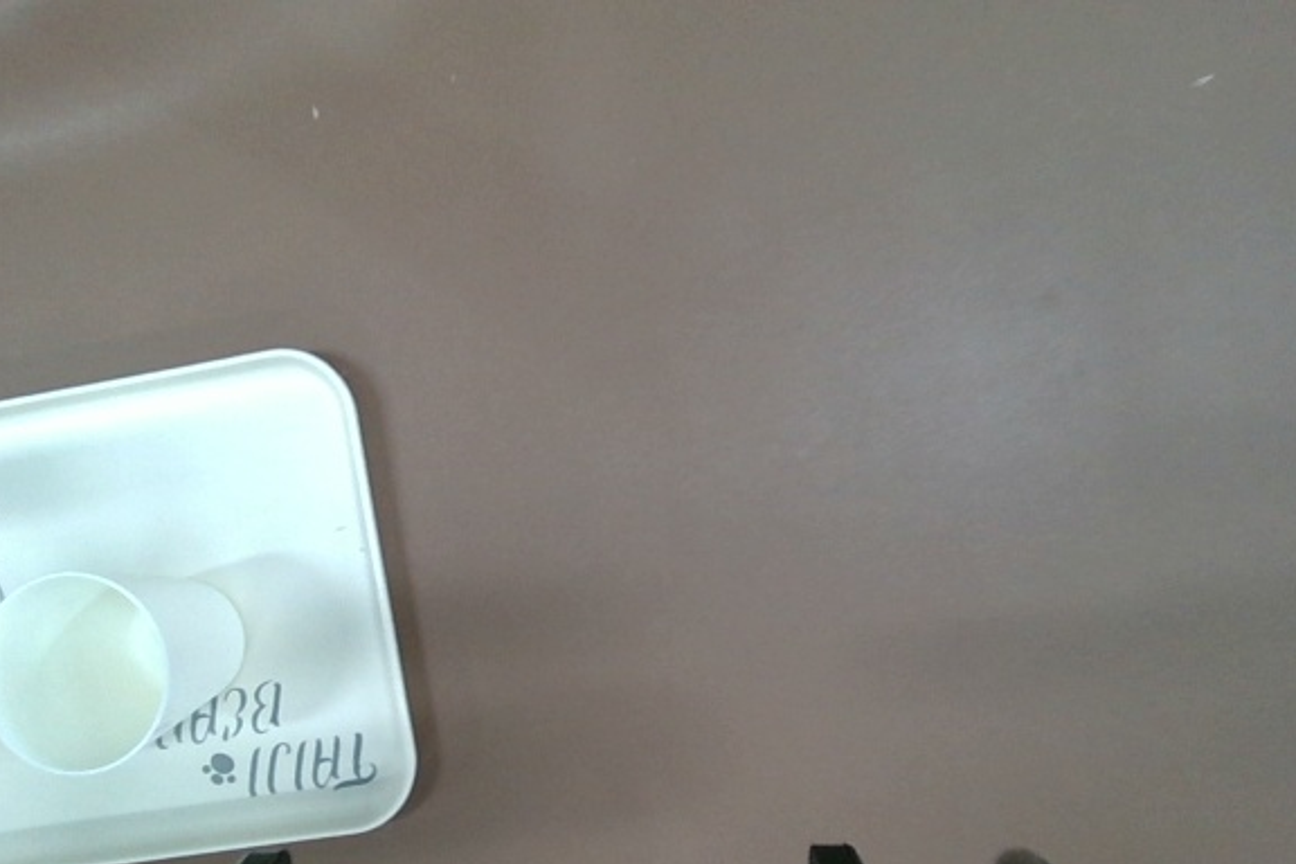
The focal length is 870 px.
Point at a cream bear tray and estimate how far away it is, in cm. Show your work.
Location: (214, 473)
Edges: (90, 385), (154, 858)
Size in the image = sqrt((154 - 90)^2 + (858 - 385)^2) = 477 px
Actual size: about 21.9 cm
Depth = focal length * actual size / size in the image = 870 * 21.9 / 477 = 39.9 cm
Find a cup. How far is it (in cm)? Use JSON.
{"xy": [95, 662], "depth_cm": 37.0}
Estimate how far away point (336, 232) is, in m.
0.388
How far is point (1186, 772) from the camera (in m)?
0.372
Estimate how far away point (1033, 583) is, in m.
0.373
